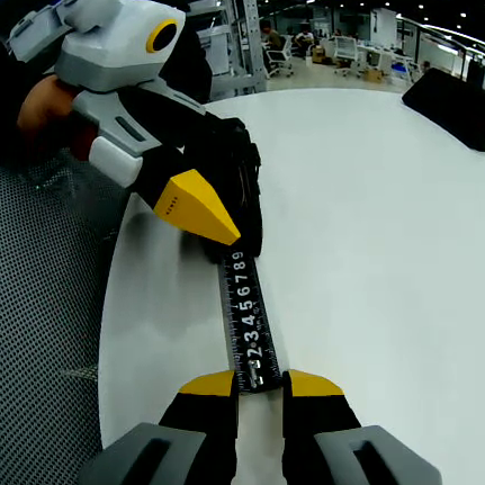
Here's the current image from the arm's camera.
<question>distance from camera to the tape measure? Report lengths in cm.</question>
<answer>It's about 10 cm away.</answer>
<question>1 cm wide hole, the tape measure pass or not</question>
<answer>Nope</answer>
